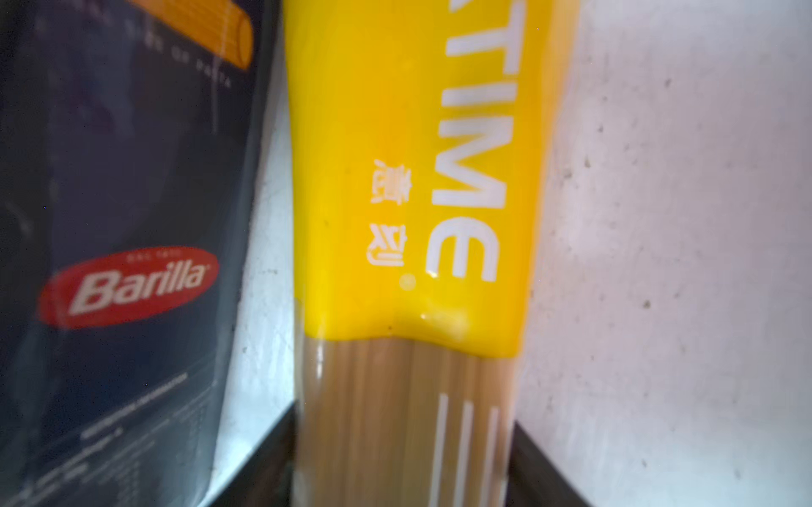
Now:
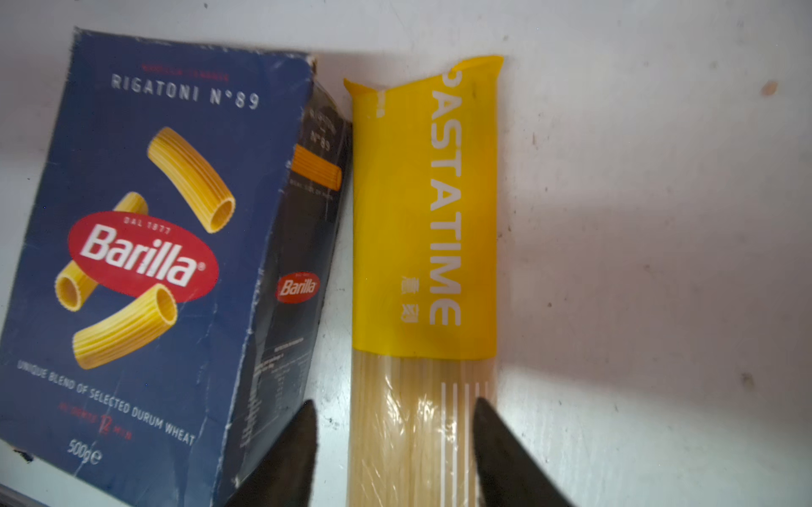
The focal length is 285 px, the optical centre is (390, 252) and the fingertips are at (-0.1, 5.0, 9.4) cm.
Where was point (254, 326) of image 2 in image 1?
out of view
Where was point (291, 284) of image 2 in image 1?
[114, 281]
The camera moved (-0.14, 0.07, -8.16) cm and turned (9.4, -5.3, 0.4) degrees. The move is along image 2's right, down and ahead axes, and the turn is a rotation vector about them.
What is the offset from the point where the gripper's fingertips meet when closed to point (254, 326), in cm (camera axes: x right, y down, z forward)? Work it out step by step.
Match in image 1: out of view, so can't triangulate
Depth ≈ 12.2 cm
Right of the camera ≈ -5.8 cm
Down from the camera ≈ 3.0 cm
From the fingertips = (right, down, depth) − fingertips = (-5.8, 3.0, 12.2) − (-0.1, 5.0, 9.4) = (-5.7, -2.0, 2.8) cm
Is that point where the fingertips would close? no
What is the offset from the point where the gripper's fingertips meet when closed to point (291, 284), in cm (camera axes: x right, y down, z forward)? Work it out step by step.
Match in image 1: (114, 281)
Lens distortion: small
Corrected for the turn = (114, 281) rotated by (-9.4, 5.3, -0.4) degrees = (154, 327)
Disparity in x = 154 − 291 = -137 px
Pixels from centre = 154 − 390 = -236 px
Depth = (focal length × move right − pixels from centre × move ahead) ÷ disparity = (285 × (-0.14) − (-236) × (-8.16)) ÷ (-137) = (-39.9 − 1925.76) ÷ (-137) = -1965.66 ÷ (-137) = 14.3 cm
Right of the camera = (x − centre x) × depth ÷ focal length = (291 − 390) × 14.3 ÷ 285 = -5.0 cm
Down from the camera = (y − centre y) × depth ÷ focal length = (284 − 252) × 14.3 ÷ 285 = 1.6 cm
From the fingertips = (right, down, depth) − fingertips = (-5.0, 1.6, 14.3) − (-0.1, 5.0, 9.4) = (-4.9, -3.4, 4.9) cm
Is that point where the fingertips would close? no
